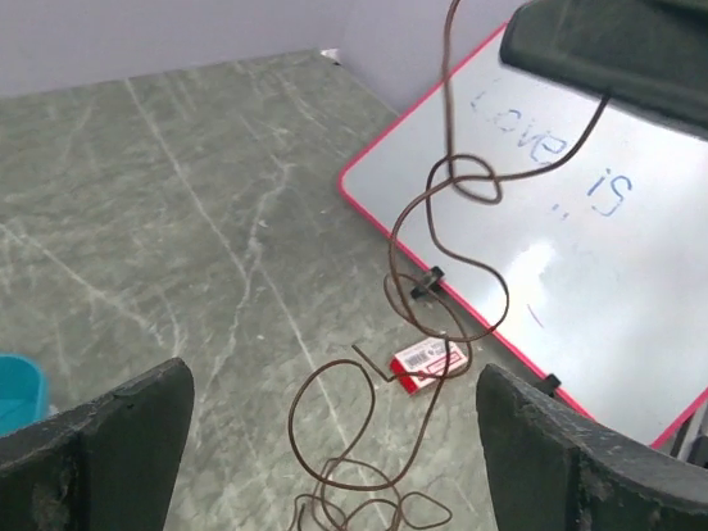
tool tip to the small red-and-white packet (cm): 35.7
